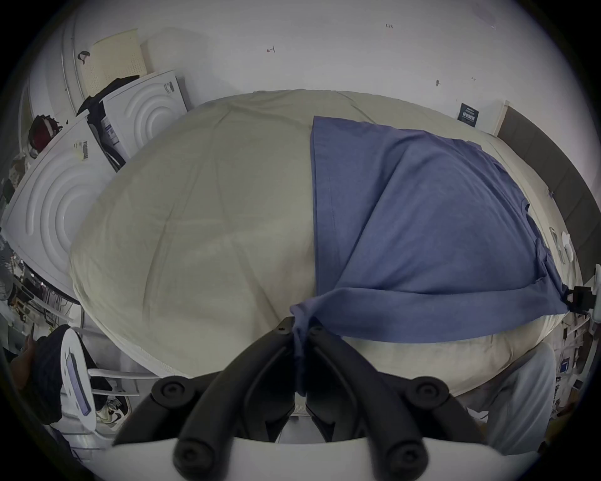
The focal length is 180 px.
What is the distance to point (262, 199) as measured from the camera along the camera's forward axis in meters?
0.22

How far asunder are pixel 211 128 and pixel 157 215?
339 millimetres

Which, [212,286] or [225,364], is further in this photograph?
[212,286]

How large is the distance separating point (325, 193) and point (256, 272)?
125 mm

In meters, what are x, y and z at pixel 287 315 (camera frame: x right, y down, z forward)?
(-0.012, 0.063, 0.143)

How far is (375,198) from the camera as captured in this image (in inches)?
7.93

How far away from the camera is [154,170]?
0.31 meters

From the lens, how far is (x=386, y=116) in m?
0.41

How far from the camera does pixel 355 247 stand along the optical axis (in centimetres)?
16.7

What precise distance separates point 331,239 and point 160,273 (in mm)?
204

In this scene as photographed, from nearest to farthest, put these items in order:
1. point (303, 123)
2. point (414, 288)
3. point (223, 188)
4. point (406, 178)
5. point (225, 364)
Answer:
1. point (225, 364)
2. point (414, 288)
3. point (406, 178)
4. point (223, 188)
5. point (303, 123)

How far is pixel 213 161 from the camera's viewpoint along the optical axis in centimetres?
29.0

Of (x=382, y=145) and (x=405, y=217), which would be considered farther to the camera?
(x=382, y=145)

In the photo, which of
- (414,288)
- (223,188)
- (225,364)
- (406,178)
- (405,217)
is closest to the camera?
(225,364)

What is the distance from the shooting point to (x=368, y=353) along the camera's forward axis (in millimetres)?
120

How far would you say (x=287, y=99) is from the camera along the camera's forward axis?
1.745 feet

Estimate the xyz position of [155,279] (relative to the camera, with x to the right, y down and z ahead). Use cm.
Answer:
(-17.5, 4.6, 16.4)

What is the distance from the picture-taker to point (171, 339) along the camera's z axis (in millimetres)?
127

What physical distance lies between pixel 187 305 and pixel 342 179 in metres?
0.24

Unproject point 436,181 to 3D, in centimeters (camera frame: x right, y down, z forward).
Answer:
(20.7, -9.1, 20.9)

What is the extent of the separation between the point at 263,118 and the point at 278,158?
0.24 meters

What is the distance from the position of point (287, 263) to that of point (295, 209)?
0.231ft

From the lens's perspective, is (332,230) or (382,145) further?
(382,145)
